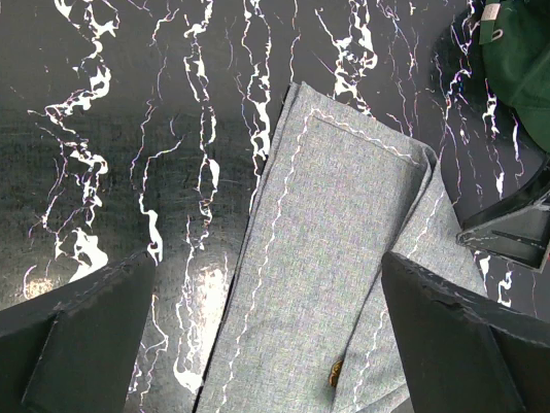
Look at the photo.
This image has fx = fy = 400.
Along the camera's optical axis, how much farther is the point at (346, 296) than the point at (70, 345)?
Approximately 32.9 cm.
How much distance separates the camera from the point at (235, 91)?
Approximately 39.3 cm.
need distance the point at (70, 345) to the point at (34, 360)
Approximately 1.3 cm.
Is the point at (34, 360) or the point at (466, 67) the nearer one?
The point at (34, 360).
